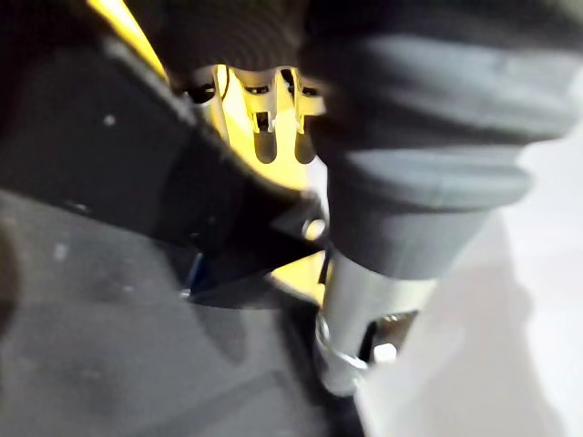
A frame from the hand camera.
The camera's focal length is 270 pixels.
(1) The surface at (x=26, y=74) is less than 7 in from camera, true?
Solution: Yes
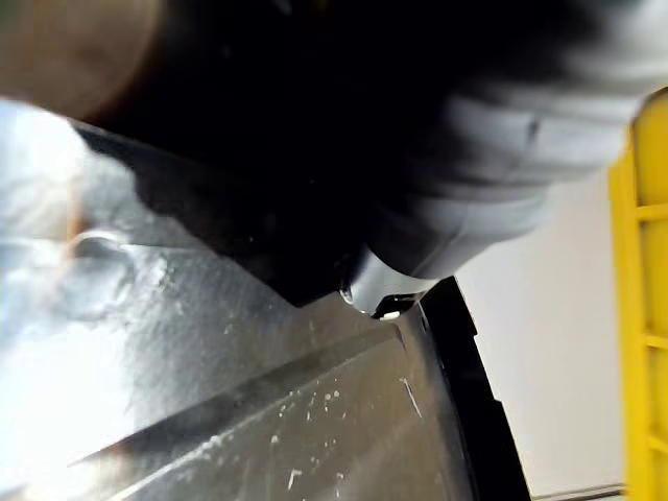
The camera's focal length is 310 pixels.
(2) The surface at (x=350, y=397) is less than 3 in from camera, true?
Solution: No
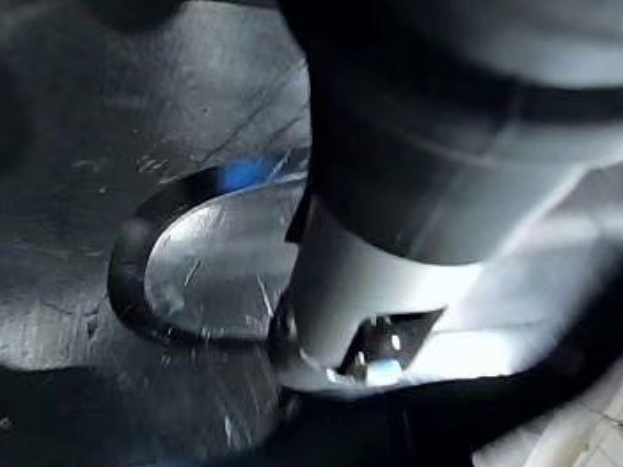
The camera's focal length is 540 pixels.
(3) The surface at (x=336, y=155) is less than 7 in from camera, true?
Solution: Yes
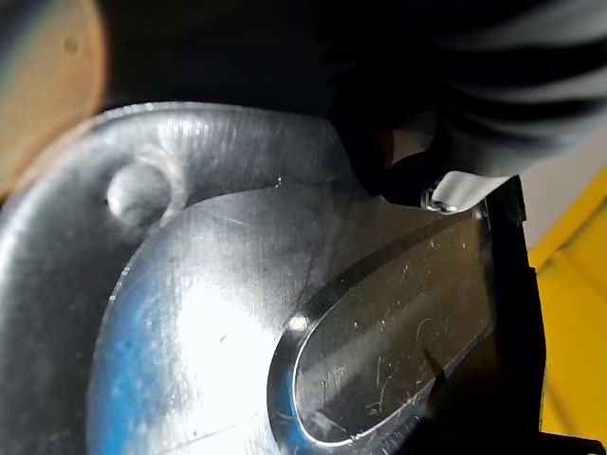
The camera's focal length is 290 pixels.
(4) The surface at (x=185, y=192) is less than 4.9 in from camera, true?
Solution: Yes
